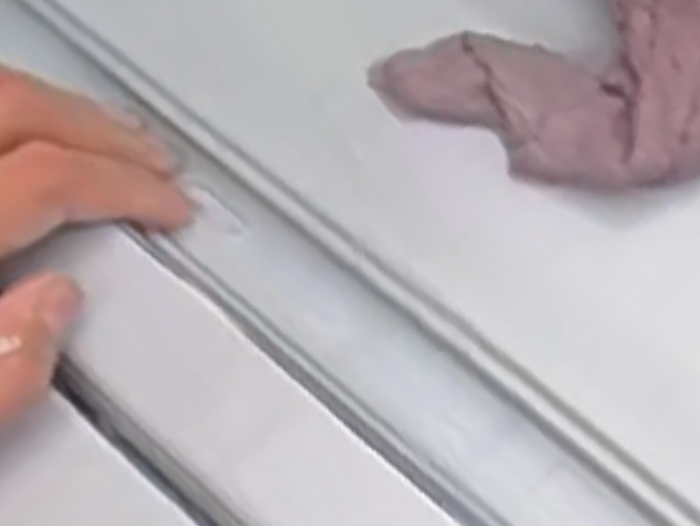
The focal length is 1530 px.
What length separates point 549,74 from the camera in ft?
1.230

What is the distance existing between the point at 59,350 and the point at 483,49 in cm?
12.5

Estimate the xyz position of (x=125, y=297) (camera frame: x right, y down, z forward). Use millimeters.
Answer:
(-54, 8, 382)

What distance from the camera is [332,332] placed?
0.384 metres

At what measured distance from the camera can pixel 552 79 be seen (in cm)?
37.3

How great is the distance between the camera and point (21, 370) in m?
0.351

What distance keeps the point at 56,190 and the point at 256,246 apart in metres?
0.054

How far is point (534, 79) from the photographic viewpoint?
0.374 metres

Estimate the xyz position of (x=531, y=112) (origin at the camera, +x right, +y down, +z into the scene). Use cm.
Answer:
(4.4, -3.6, 36.6)

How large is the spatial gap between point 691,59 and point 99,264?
151mm

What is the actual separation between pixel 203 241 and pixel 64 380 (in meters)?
0.057

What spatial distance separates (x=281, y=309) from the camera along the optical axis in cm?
39.1

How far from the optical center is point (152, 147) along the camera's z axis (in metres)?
0.406

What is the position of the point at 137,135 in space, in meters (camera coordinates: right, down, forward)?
(-0.054, -0.033, 0.403)

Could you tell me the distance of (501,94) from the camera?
1.225 ft

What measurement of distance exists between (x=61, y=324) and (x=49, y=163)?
0.128 feet

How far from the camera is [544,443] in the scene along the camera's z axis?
0.361m
